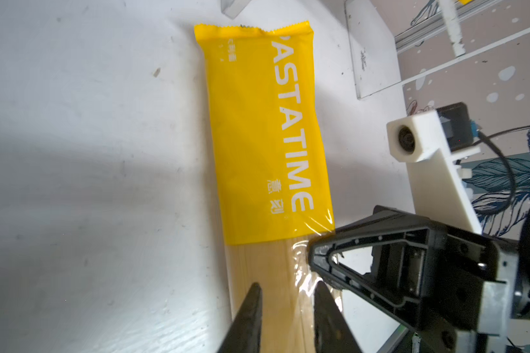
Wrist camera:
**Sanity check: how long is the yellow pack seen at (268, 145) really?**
~14.6 cm

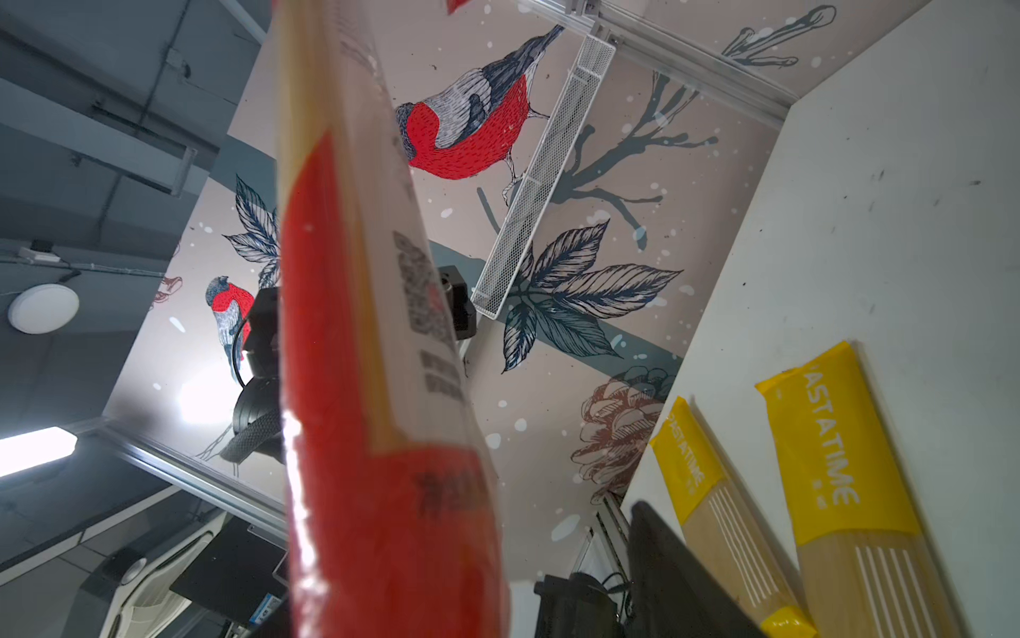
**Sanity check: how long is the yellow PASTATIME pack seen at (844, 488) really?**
~13.4 cm

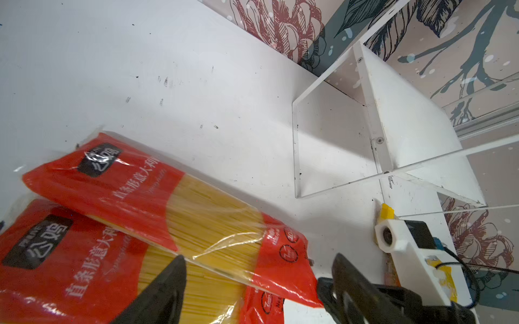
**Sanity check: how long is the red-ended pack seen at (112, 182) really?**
~27.0 cm

